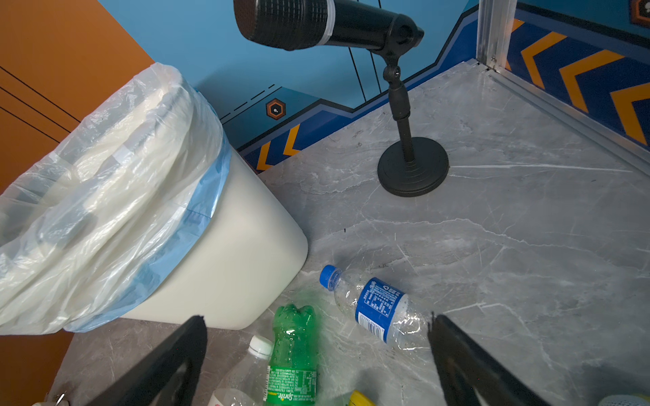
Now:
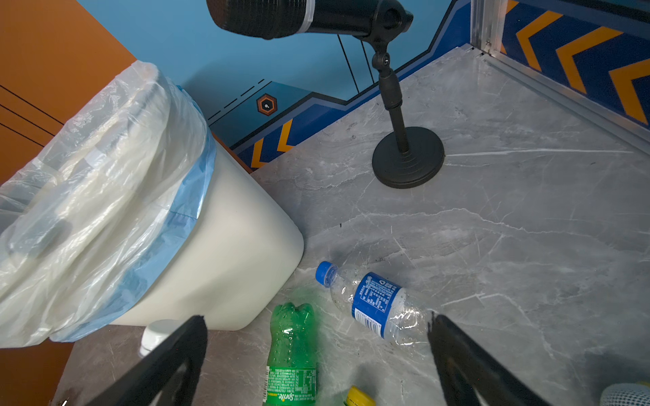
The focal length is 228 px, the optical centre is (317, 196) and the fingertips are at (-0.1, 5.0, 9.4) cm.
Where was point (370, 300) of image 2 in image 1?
[374, 304]
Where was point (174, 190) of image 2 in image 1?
[191, 189]
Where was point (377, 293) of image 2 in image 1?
[381, 298]
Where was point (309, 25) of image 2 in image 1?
[328, 39]
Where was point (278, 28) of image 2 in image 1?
[299, 41]
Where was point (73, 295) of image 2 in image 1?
[91, 286]
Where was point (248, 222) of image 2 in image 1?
[257, 223]
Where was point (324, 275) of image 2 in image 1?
[328, 278]
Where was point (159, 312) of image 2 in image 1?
[167, 307]
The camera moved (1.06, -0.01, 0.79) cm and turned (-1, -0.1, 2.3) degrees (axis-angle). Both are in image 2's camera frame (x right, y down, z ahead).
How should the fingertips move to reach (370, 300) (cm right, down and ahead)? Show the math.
In image 1: (374, 304)
Lens distortion: small
With the camera's turn undone = (374, 304) rotated by (1, 0.1, -2.3) degrees = (378, 297)
Disparity in x = 378 - 370 = 8 px, too small to triangulate
Depth ≈ 25.5 cm
Right of the camera ≈ 6.0 cm
Down from the camera ≈ 10.9 cm
From the fingertips = (right, down, depth) - fingertips = (6.0, 10.9, 25.5) - (-0.1, 5.0, 9.4) = (6.1, 5.9, 16.1) cm
Is that point where the fingertips would close? no
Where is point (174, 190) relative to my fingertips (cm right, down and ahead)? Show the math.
In image 1: (191, 189)
Lens distortion: small
With the camera's turn undone = (191, 189) rotated by (1, 0.1, -2.3) degrees = (191, 190)
Disparity in x = 191 - 174 = 17 px
Pixels from centre = 191 - 317 = -126 px
Depth = (focal length * move right - pixels from centre * move ahead) / disparity = (228 * 1.06 - (-126) * 0.79) / 17 = (241.68 - (-99.54)) / 17 = 341.22 / 17 = 20.1 cm
Right of the camera = (x - centre x) * depth / focal length = (174 - 317) * 20.1 / 228 = -12.6 cm
Down from the camera = (y - centre y) * depth / focal length = (190 - 196) * 20.1 / 228 = -0.5 cm
From the fingertips = (right, down, depth) - fingertips = (-12.6, -0.5, 20.1) - (-0.1, 5.0, 9.4) = (-12.5, -5.5, 10.7) cm
Is that point where the fingertips would close? no
